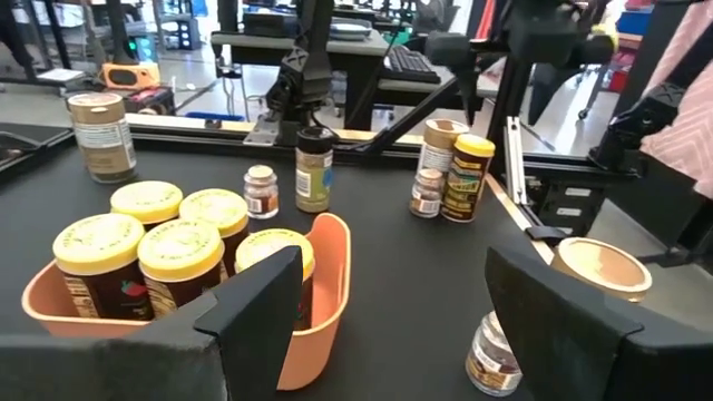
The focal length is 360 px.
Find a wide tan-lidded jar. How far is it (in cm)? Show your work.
Location: (103, 133)
Edge pixels: (93, 94), (114, 182)
Span in pixels = √((114 − 93)² + (182 − 94)²) = 90 px
Physical span ≈ 11.8 cm
Depth = focal length × physical span / span in pixels = 360 × 11.8 / 90 = 47.2 cm
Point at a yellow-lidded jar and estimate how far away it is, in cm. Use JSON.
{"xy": [182, 248], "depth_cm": 22.3}
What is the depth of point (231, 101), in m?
3.391
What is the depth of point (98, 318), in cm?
23.4
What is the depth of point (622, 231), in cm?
214.1
